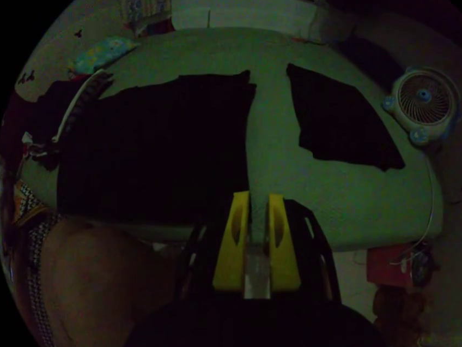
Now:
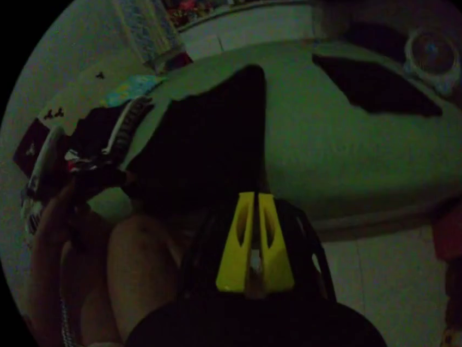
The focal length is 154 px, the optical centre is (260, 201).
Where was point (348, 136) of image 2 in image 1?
[280, 185]
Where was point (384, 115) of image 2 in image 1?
[333, 162]
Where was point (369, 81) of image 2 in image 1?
[335, 113]
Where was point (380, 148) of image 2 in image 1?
[310, 203]
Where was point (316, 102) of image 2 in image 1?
[263, 133]
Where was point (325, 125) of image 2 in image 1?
[260, 167]
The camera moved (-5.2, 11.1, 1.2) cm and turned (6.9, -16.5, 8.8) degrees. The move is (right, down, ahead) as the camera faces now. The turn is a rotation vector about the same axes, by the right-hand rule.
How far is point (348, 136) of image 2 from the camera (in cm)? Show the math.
Same point in image 1: (280, 185)
Lens distortion: too large to triangulate
Depth by eye: about 24.1 cm
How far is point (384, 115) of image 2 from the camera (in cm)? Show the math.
Same point in image 1: (333, 162)
Lens distortion: too large to triangulate
Depth by eye: about 24.3 cm
